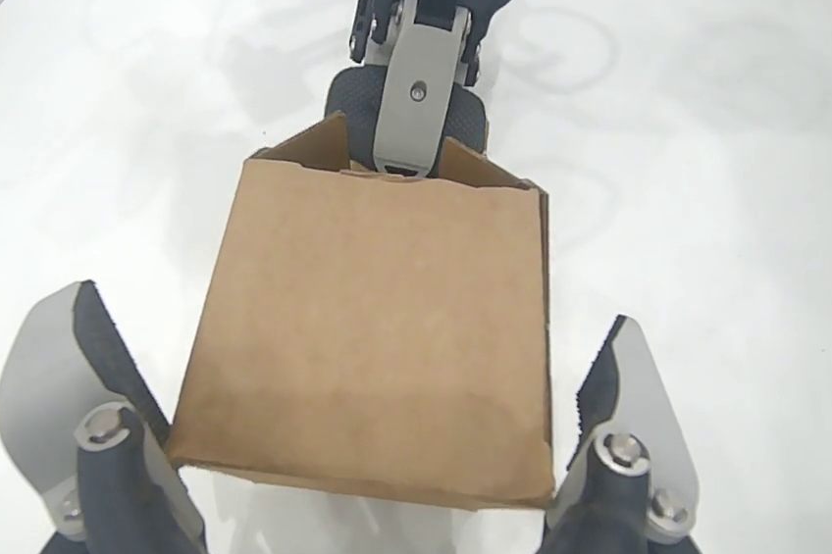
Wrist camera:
| the cardboard at pixel (371, 344) span across | 0.079 metres |
| the cardboard at pixel (371, 344) z-depth | 0.103 metres |
